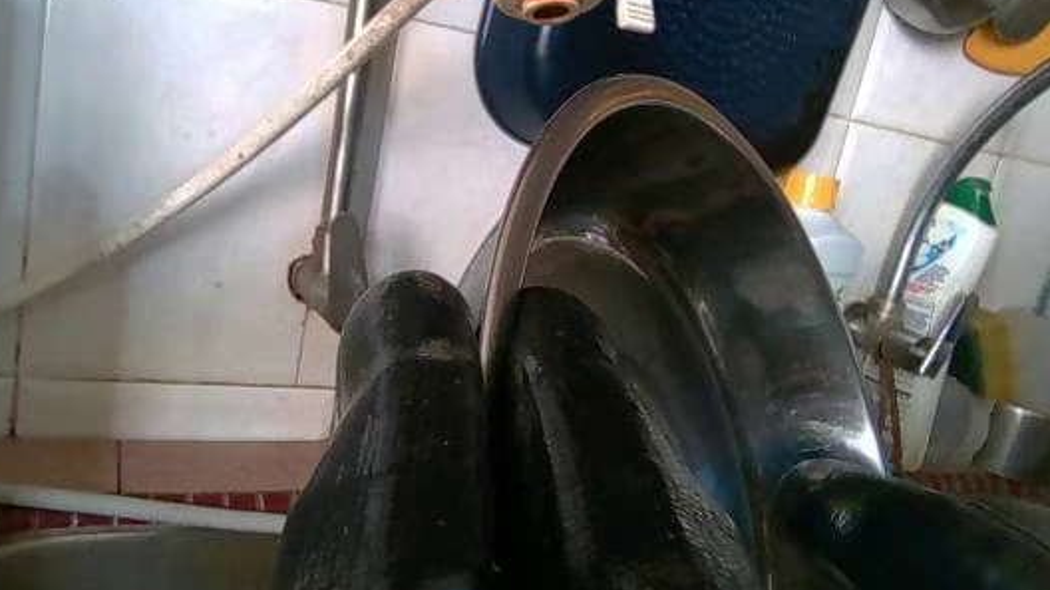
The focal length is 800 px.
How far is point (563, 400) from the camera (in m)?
0.07
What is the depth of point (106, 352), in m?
0.46
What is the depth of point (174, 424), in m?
0.48
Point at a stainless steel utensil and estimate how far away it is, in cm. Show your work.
Position in the image: (1015, 451)
Opposite edges: (1009, 478), (1030, 409)
Apparent size = sqrt((1030 - 1009)^2 + (478 - 409)^2) = 72 px
Actual size ≈ 5.9 cm
Depth = focal length * actual size / apparent size = 800 * 5.9 / 72 = 65.6 cm
